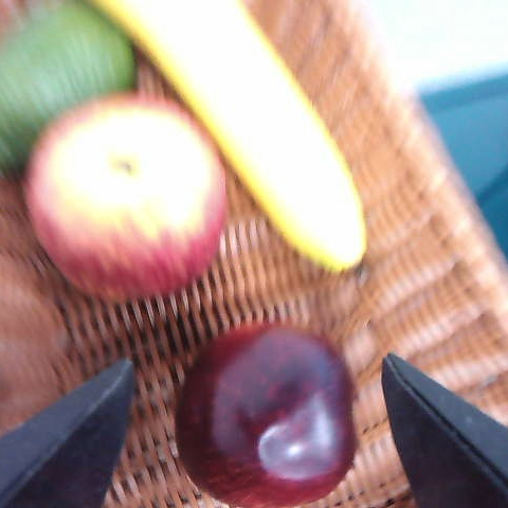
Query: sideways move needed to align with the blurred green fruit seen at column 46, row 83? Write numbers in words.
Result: left by eighty-two millimetres
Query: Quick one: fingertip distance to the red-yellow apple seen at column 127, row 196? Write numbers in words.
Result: seventy-one millimetres
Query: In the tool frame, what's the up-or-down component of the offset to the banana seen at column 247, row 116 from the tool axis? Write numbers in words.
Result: up by fifty-five millimetres
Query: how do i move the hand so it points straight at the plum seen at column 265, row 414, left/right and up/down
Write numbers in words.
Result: right by one millimetre, down by twenty-two millimetres
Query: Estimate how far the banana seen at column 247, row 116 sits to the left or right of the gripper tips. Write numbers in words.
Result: left by six millimetres
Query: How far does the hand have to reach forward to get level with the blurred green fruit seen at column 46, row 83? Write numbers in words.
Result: ninety millimetres
